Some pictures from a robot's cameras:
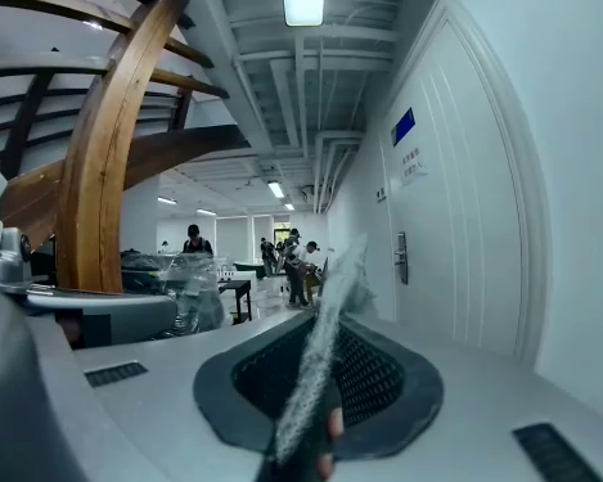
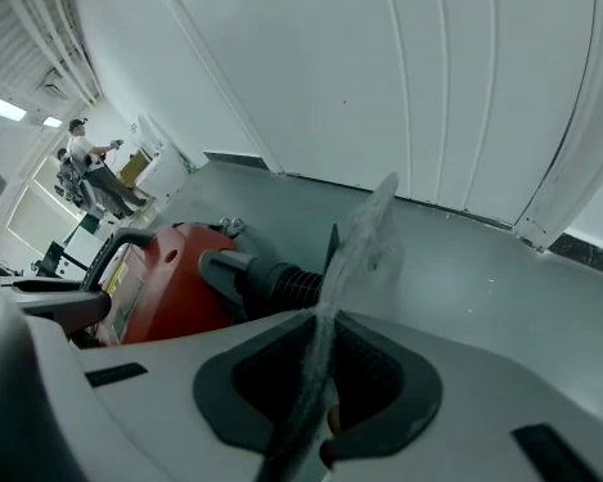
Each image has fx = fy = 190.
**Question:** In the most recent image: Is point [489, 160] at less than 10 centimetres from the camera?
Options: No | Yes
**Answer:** No

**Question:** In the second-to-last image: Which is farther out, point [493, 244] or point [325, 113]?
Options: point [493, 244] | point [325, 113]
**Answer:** point [325, 113]

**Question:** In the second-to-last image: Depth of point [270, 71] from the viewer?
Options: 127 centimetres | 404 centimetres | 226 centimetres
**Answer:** 127 centimetres

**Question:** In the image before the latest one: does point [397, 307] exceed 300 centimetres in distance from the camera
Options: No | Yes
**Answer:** No

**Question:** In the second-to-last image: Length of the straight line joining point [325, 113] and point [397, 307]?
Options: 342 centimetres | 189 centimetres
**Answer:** 189 centimetres

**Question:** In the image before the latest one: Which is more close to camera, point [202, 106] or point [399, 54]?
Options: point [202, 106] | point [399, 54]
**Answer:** point [399, 54]

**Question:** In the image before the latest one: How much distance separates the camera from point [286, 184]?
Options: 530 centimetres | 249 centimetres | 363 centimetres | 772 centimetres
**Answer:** 363 centimetres

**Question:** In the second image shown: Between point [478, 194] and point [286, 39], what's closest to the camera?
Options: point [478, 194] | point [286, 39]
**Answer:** point [286, 39]

